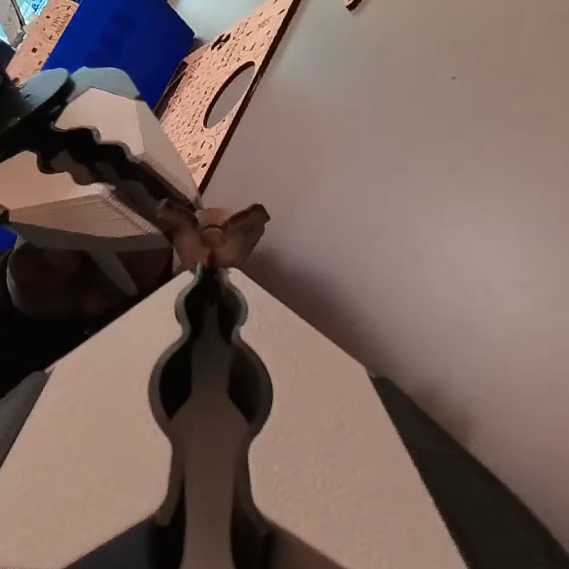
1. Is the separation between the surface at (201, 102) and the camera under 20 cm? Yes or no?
no
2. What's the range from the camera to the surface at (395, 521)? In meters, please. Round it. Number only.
0.07
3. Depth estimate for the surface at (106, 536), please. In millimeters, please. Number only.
63
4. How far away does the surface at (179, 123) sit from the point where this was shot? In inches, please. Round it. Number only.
17
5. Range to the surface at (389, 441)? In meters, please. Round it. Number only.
0.08
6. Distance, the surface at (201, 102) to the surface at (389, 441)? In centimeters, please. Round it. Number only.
38
